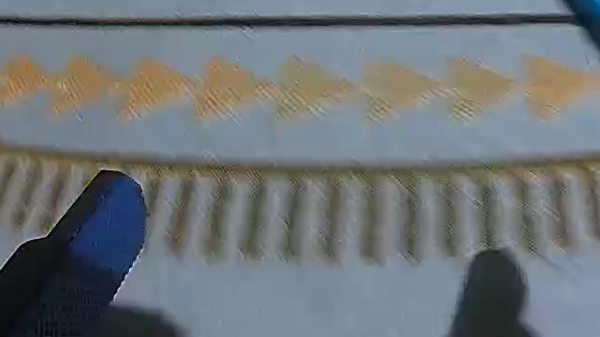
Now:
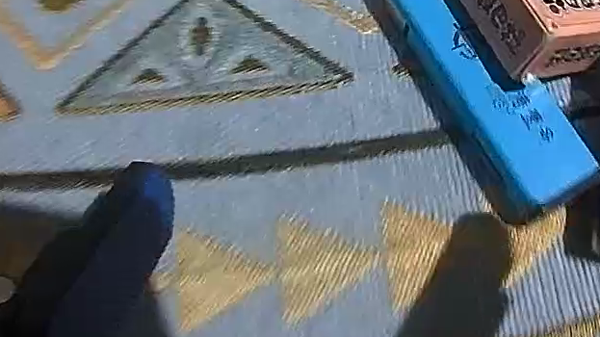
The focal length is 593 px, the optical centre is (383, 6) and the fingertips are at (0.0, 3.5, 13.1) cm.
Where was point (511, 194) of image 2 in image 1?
out of view
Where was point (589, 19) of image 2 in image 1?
out of view
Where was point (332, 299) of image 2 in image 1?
[488, 109]
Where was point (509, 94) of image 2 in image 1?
out of view
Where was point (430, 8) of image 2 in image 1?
out of view
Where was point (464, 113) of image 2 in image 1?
[588, 3]
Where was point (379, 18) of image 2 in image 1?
out of view
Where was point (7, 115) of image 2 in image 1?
out of view
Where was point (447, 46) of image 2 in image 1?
out of view
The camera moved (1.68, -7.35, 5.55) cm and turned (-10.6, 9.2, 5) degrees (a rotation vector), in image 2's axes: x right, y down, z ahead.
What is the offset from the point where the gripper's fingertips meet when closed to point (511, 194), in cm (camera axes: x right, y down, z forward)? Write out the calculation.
In image 1: out of view, so can't triangulate
Depth by eye ≈ 14.0 cm
Right of the camera ≈ 3.2 cm
Down from the camera ≈ 4.7 cm
Offset = (right, down, depth) - fingertips = (3.2, 4.7, 14.0) - (0.0, 3.5, 13.1) = (3.2, 1.2, 0.9) cm
Between the fingers? maybe
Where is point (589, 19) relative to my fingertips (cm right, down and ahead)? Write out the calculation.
In image 1: out of view, so can't triangulate
Depth by eye ≈ 15.2 cm
Right of the camera ≈ 5.5 cm
Down from the camera ≈ 0.4 cm
Offset = (right, down, depth) - fingertips = (5.5, 0.4, 15.2) - (0.0, 3.5, 13.1) = (5.5, -3.1, 2.1) cm
Between the fingers? no
